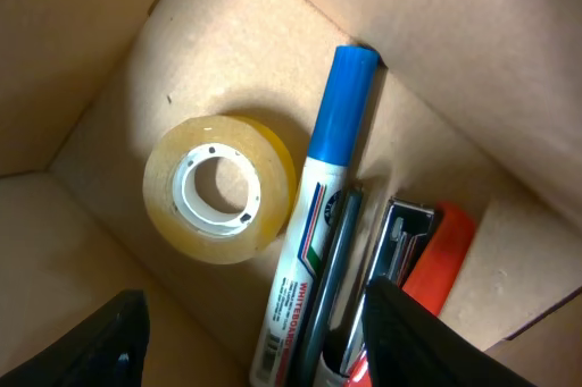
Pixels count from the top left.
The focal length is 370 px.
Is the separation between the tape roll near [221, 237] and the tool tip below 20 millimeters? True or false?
False.
